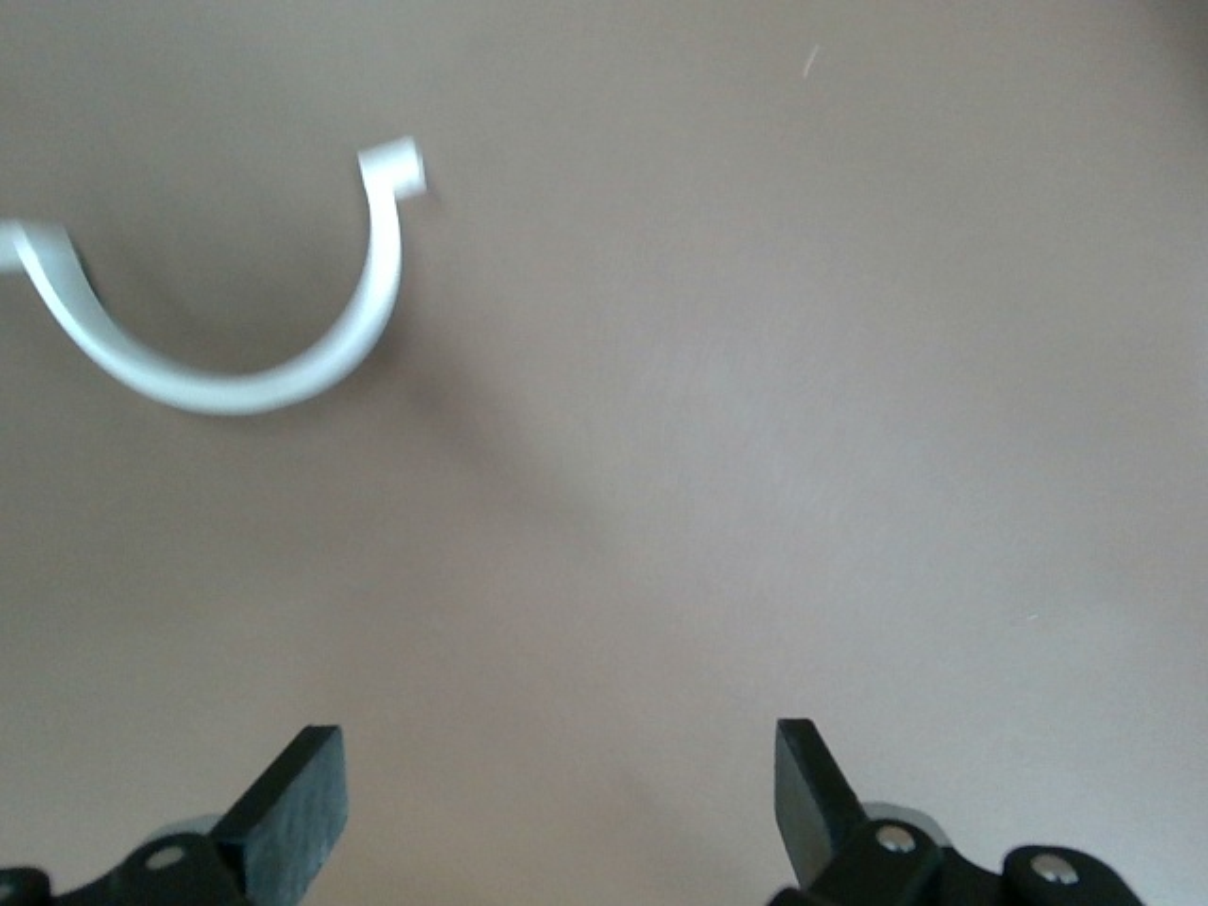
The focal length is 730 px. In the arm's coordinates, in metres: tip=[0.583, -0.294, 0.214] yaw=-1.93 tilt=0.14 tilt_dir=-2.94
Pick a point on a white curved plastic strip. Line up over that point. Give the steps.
White curved plastic strip: pixel (40, 250)
Where the gripper would land: (558, 495)
Offset right in the picture: about -0.228 m
Offset up in the picture: about 0.125 m
Picture right, in the arm's axes = (cos(yaw), sin(yaw)) = (cos(-1.93), sin(-1.93)) = (-0.352, -0.936)
Picture up, in the arm's axes = (-sin(yaw), cos(yaw)) = (0.936, -0.352)
Move = offset right * picture right + offset up * picture up = -0.228 * (-0.352, -0.936) + 0.125 * (0.936, -0.352) = (0.197, 0.169) m
New position = tip + move = (0.583, -0.294) + (0.197, 0.169) = (0.780, -0.125) m
Length of the move = sqrt(0.197^2 + 0.169^2) = 0.260 m
Lined up before moving (within 0.02 m)? 0.260 >= 0.02, so no
